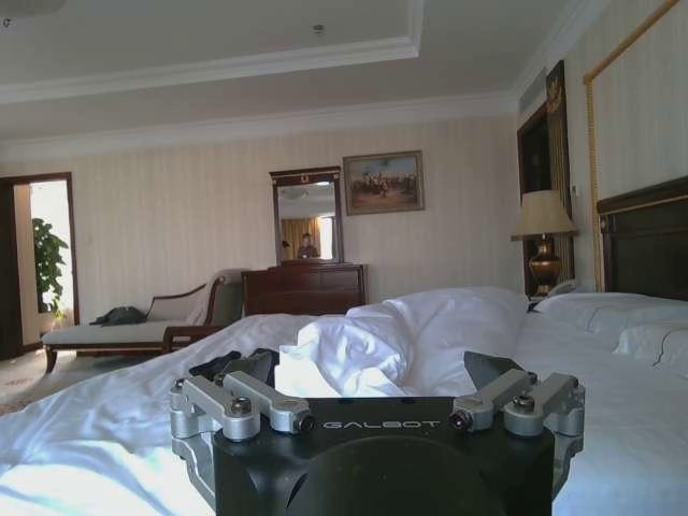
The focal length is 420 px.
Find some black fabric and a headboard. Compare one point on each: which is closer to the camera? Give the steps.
Black fabric: pixel (123, 314), depth ≈ 428.0 cm
Headboard: pixel (643, 223), depth ≈ 202.5 cm
Compare the depths: 202.5 < 428.0
Closer: headboard
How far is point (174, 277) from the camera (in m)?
4.57
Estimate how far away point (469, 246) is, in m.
4.20
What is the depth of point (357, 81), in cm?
367.9
